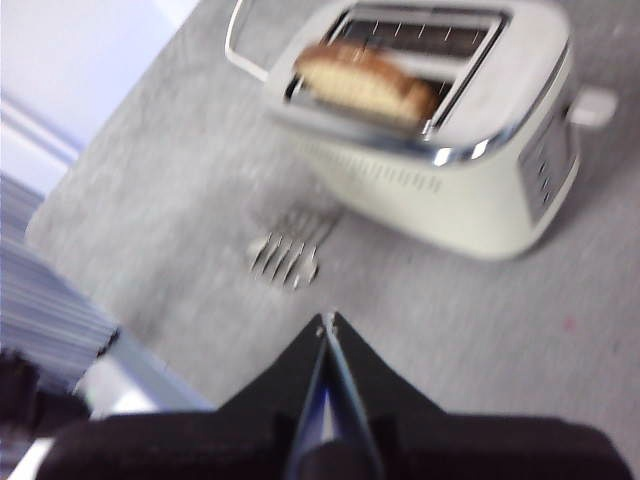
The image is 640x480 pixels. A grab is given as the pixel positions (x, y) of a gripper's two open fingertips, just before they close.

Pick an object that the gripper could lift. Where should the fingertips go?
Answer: [[358, 124], [398, 56]]

